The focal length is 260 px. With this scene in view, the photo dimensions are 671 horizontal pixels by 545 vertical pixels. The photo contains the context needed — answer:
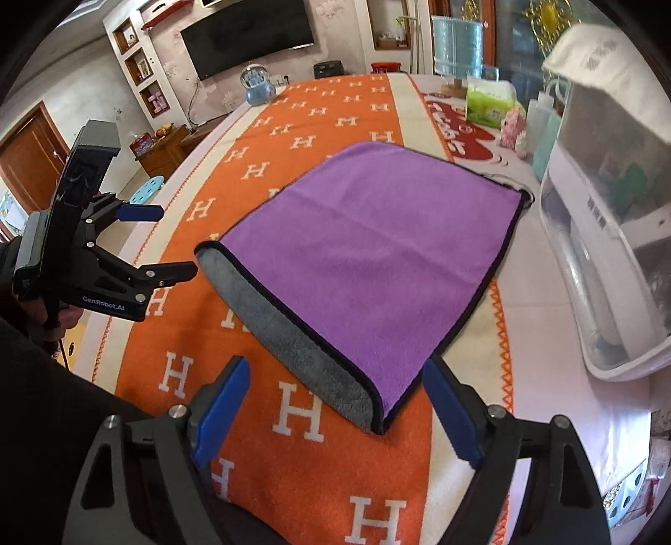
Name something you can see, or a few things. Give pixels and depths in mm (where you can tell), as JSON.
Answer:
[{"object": "tissue pack", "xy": [487, 105], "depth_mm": 360}, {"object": "white plastic dish cabinet", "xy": [607, 251]}, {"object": "small pink toy", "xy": [513, 127], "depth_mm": 302}, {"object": "blue snow globe", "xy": [256, 89], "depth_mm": 617}]

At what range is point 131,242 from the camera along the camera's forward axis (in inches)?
15.29

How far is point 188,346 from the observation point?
0.804 ft

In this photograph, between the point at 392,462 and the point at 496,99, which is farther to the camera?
the point at 496,99

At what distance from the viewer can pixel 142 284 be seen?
0.148 m

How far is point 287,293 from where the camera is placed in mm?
253

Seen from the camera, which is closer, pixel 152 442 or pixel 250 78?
pixel 152 442

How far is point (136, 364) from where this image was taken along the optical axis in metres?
0.243

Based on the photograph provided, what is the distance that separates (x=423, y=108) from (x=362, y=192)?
36.8cm

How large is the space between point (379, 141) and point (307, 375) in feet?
1.249

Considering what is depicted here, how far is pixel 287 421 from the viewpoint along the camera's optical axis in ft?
0.631

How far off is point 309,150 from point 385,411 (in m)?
0.420

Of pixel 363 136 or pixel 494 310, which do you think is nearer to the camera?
pixel 494 310

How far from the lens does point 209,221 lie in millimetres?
352

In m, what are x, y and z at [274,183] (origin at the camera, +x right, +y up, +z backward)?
(-0.097, 0.163, -0.368)

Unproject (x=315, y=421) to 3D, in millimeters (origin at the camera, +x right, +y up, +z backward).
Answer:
(-17, -108, -190)

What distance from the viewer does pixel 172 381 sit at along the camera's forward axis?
225 millimetres

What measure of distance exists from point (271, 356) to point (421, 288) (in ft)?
0.500
